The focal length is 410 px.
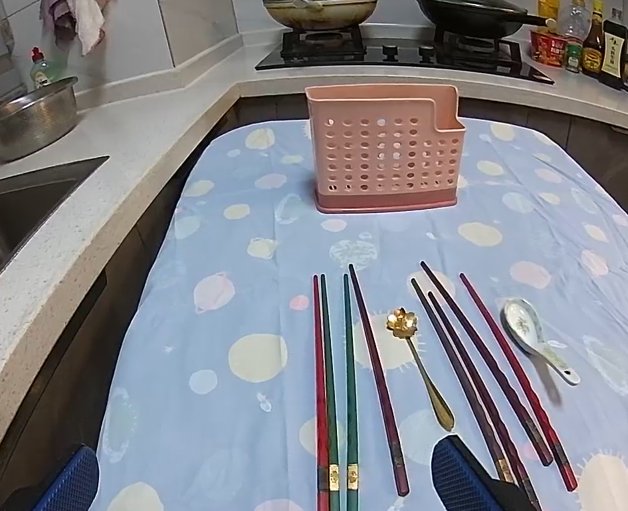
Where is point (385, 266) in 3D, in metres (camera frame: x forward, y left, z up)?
(0.423, -0.074, -0.010)

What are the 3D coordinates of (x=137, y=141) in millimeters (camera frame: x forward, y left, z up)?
(627, 287, 201)

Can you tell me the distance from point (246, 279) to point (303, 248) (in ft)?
0.243

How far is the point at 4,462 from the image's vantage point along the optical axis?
240mm

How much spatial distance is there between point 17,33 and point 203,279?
3.258 ft

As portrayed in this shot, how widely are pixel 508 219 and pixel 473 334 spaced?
8.58 inches

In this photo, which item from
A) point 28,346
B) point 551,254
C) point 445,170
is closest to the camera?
point 28,346

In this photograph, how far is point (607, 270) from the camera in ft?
1.350

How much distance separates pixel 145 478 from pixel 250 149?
0.548m

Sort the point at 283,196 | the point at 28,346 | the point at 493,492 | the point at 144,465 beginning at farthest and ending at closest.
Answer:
the point at 283,196, the point at 28,346, the point at 144,465, the point at 493,492

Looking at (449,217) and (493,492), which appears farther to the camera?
(449,217)

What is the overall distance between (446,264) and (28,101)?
995 mm

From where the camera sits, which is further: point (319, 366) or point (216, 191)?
point (216, 191)

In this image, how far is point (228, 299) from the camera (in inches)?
15.53

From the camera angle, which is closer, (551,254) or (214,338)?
(214,338)

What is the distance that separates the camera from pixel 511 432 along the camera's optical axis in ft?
0.881

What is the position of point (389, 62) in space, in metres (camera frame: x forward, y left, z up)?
(0.913, -0.194, 0.475)

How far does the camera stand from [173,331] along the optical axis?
36.6 cm

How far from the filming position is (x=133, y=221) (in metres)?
0.484

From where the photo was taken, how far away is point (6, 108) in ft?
2.445

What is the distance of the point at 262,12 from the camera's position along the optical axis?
127.4cm

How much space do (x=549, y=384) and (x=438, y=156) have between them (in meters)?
0.286

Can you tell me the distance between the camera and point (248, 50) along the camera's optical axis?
1238 mm
